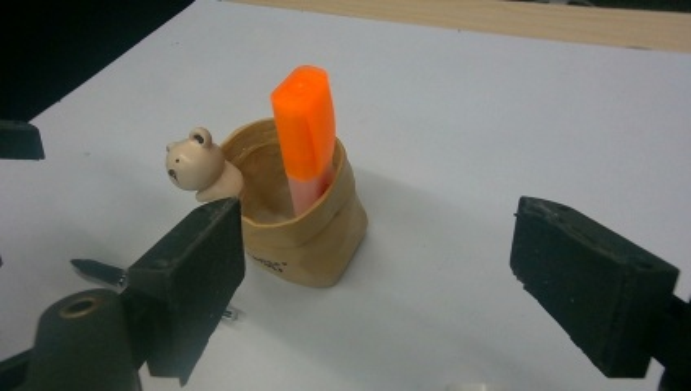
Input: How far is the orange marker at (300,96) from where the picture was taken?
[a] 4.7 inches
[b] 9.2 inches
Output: a
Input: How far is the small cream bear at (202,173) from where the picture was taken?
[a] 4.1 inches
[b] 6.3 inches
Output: b
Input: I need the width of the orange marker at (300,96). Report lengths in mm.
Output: 22 millimeters
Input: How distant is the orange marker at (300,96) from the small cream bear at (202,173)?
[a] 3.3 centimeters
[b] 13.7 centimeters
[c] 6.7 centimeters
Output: c
